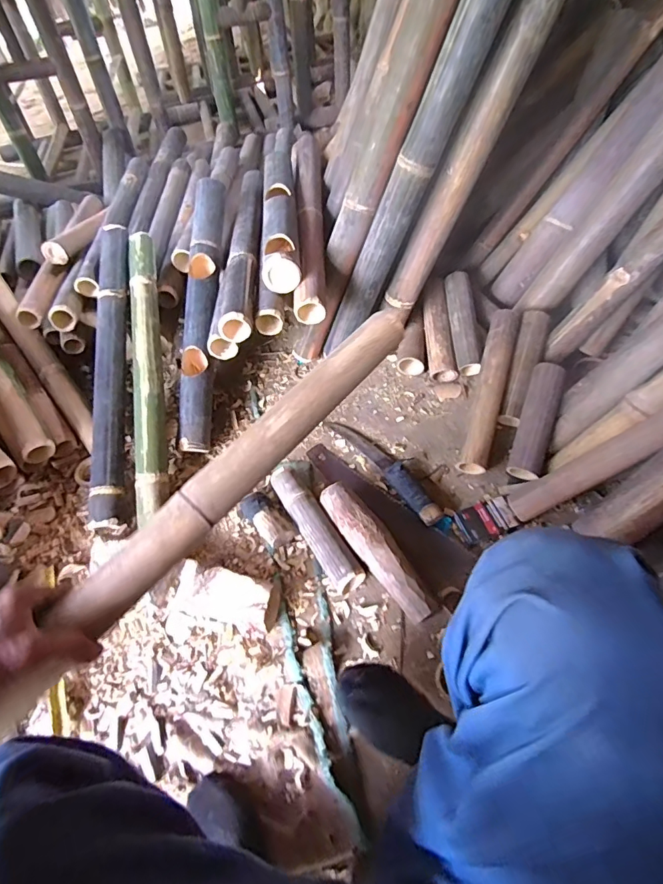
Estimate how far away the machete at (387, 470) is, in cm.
88.8
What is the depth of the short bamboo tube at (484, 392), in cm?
92.1
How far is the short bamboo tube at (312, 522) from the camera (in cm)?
80.9
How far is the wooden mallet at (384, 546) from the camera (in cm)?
76.3
